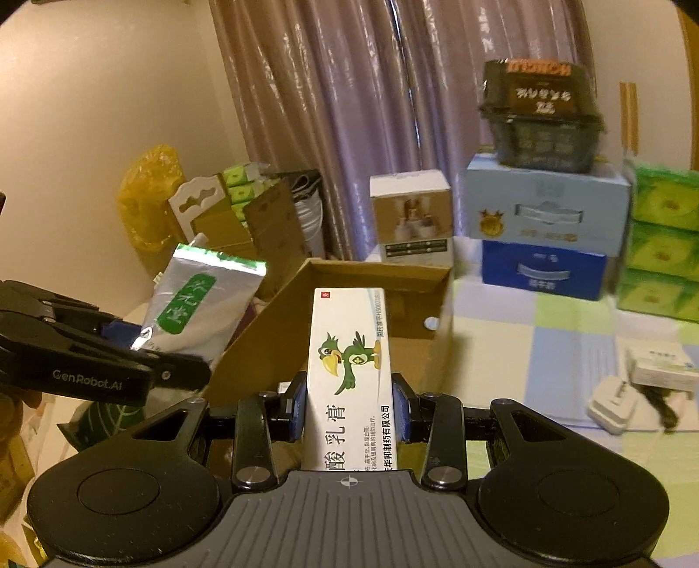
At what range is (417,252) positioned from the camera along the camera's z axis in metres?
0.562

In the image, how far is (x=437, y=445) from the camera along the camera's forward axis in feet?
0.224

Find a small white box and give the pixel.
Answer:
(664, 366)

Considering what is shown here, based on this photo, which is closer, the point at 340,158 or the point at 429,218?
the point at 429,218

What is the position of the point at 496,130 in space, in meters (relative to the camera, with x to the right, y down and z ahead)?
(0.228, -0.264, 0.417)

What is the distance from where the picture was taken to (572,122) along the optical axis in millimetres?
325

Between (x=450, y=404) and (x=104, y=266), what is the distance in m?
1.618

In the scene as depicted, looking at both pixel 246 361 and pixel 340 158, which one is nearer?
pixel 246 361

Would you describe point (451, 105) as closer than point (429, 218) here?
No

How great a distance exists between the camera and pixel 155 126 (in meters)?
1.284

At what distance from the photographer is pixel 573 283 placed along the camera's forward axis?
0.467 m

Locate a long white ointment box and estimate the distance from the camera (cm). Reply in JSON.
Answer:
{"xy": [349, 372], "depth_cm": 13.3}

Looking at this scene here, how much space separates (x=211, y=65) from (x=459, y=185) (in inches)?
63.07

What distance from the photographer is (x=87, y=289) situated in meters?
1.132

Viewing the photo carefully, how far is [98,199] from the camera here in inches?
43.44

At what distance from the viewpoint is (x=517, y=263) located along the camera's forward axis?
509mm

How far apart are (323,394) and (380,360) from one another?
1.13 inches

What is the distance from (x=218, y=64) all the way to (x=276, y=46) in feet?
1.453

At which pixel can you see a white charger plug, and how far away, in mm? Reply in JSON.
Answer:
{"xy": [612, 402], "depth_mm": 282}

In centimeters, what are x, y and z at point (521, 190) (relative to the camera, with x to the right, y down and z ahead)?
(26.5, -17.2, 43.2)
